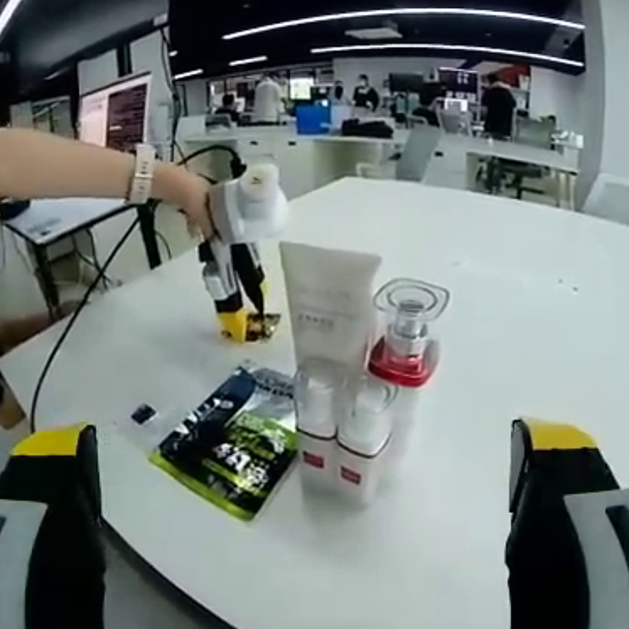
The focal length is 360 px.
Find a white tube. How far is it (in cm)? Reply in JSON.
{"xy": [329, 282], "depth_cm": 20.1}
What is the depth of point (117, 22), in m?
0.450
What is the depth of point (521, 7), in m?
2.837
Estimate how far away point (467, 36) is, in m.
3.958
